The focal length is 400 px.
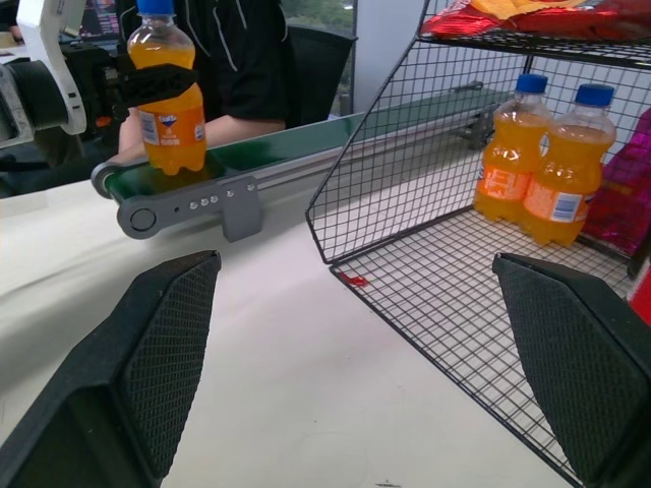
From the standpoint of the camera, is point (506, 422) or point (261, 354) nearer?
point (506, 422)

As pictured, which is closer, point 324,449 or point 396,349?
point 324,449

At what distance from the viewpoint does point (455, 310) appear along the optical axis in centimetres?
34.5

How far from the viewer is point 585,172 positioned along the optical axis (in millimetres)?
377

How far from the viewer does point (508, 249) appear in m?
0.42

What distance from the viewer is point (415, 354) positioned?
1.010 feet

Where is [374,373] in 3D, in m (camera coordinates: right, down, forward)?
(0.039, 0.095, 0.292)

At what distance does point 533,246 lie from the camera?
42.6 cm

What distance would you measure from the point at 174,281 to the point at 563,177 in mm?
410

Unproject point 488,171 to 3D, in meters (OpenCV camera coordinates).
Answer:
(0.185, -0.080, 0.444)

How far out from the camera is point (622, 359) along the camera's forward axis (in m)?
0.06

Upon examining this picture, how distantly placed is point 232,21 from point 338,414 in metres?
0.71

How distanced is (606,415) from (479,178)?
1.430ft

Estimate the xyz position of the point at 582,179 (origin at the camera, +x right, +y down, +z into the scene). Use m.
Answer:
(0.248, -0.061, 0.379)

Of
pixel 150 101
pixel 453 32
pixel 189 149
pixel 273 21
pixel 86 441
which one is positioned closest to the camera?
pixel 86 441

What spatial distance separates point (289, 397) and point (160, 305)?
0.744 feet

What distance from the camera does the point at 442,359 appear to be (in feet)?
0.99

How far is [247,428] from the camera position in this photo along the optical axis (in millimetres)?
255

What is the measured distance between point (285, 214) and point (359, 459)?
30.4cm

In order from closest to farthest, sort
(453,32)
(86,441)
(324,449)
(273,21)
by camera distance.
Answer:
1. (86,441)
2. (324,449)
3. (453,32)
4. (273,21)

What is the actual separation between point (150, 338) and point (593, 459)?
0.07 m

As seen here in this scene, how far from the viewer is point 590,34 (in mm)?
218

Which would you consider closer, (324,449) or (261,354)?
(324,449)
